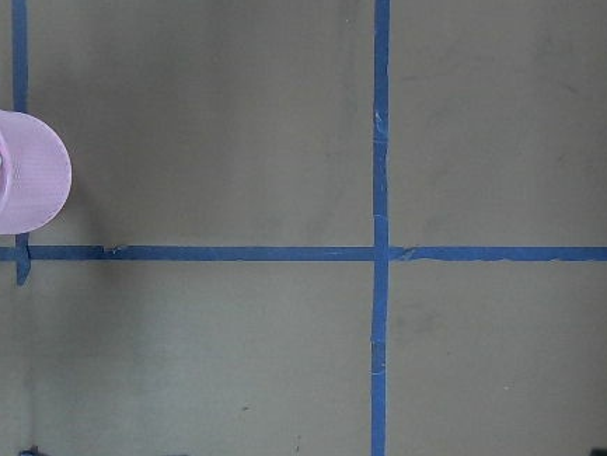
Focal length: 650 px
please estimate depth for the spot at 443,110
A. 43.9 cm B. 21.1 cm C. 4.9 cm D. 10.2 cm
A

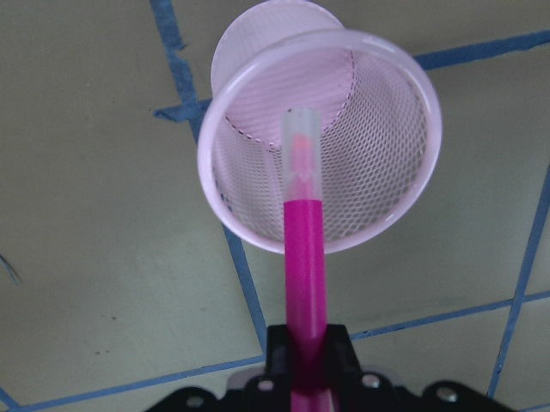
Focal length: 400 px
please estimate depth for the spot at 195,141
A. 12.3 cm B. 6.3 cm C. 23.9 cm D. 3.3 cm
C

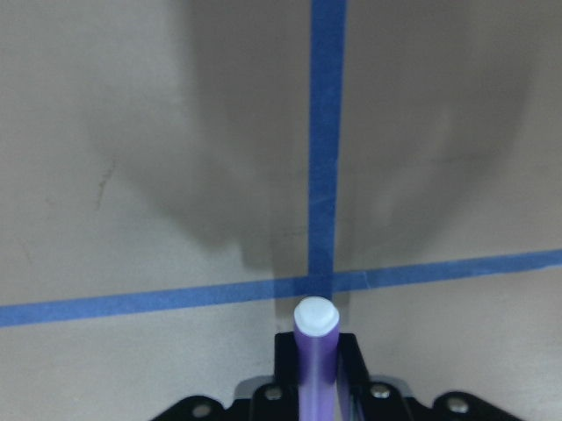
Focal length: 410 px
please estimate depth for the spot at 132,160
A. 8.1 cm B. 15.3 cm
B

